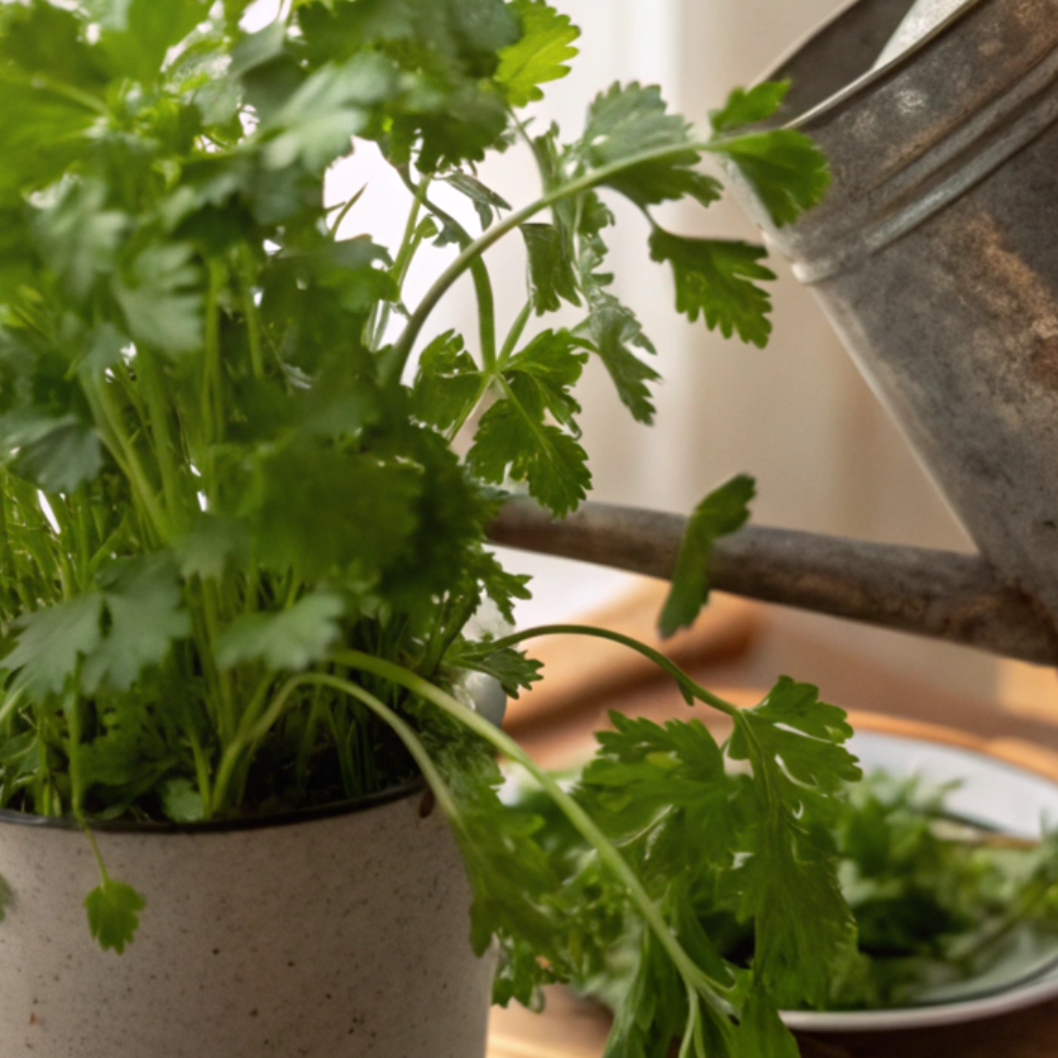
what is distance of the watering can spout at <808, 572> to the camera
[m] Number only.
0.754

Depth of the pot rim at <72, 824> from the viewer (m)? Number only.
0.570

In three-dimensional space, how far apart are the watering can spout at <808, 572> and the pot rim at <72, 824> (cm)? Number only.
24.9

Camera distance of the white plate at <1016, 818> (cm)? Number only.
99.4

